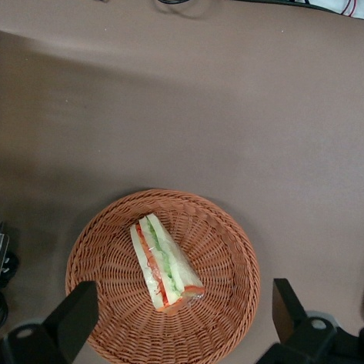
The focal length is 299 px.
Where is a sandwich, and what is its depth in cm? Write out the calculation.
Pixel: (163, 262)
Edge pixels: (142, 272), (182, 250)
Size in the image = sqrt((182 - 142)^2 + (272 - 250)^2) = 46 px
True size: about 6.2 cm
Distance = focal length * true size / size in the image = 299 * 6.2 / 46 = 40.3 cm
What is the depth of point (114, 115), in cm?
48.5
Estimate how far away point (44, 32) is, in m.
0.472
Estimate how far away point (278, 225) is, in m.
0.507
